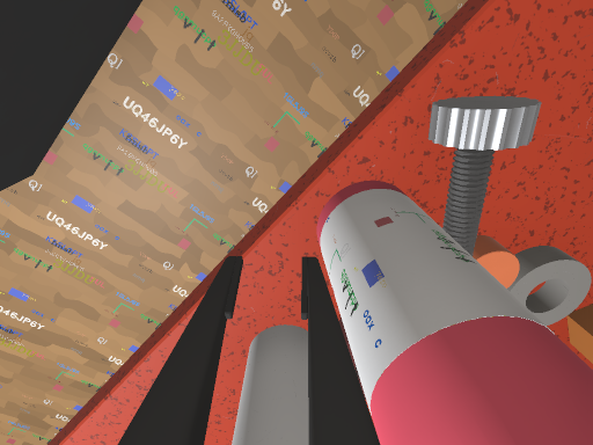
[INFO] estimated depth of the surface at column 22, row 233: 35 in
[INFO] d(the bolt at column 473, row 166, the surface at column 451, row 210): 1 in
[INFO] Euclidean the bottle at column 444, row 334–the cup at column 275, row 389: 5 in
